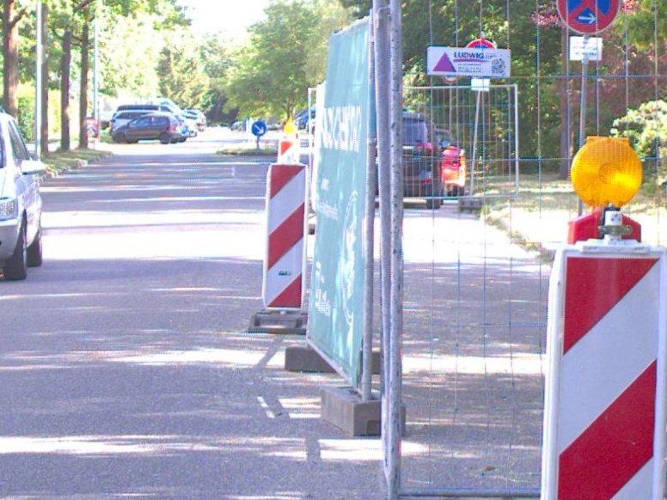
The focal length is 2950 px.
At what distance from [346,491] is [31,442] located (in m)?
2.07

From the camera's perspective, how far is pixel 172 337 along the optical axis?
1969 cm

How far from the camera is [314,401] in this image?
15.6m

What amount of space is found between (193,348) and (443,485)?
6.90m

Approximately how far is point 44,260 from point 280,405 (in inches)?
495

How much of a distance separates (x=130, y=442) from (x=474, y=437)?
5.42ft

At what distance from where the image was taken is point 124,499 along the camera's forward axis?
1162 centimetres

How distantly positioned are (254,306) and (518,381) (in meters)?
6.11

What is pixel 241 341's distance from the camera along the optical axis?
19.5 metres

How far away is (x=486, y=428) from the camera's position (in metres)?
14.6

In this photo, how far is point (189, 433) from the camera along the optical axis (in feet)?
45.8

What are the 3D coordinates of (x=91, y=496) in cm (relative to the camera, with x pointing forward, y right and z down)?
(1165, -95, 97)

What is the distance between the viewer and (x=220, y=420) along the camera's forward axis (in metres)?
14.6

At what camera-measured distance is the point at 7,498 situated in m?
11.8

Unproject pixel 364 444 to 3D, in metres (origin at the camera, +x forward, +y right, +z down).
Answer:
(13.71, 0.15, 0.90)

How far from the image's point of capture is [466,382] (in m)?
16.9

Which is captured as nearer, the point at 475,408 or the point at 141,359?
the point at 475,408

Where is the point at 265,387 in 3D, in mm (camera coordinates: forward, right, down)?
(16428, -381, 760)

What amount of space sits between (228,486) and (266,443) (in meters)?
1.55
